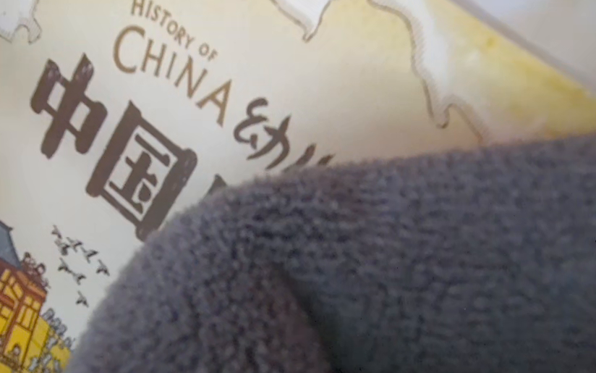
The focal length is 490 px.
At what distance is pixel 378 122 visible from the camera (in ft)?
0.326

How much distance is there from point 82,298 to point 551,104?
0.103m

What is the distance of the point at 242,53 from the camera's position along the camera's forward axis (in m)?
0.105

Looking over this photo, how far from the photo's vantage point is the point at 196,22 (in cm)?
10.8

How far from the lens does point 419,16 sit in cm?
9.9

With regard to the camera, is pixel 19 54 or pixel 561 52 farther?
pixel 19 54

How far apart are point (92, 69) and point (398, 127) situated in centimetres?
7.0

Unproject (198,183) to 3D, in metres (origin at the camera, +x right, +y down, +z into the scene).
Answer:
(-0.022, 0.000, 0.106)

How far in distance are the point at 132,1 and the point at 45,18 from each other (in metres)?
0.024

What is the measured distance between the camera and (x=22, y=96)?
0.116 meters

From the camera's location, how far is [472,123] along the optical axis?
0.316 feet

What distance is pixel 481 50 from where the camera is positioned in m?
0.097

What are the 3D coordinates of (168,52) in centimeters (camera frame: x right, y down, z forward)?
(-2.9, -2.7, 10.8)

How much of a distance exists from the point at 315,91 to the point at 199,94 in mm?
25

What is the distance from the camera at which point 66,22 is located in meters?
0.114

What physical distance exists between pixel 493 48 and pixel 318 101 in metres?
0.031

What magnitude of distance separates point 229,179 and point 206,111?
0.015 meters

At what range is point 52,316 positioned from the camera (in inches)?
4.39

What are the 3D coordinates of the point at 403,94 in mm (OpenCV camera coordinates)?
(19, -15, 99)
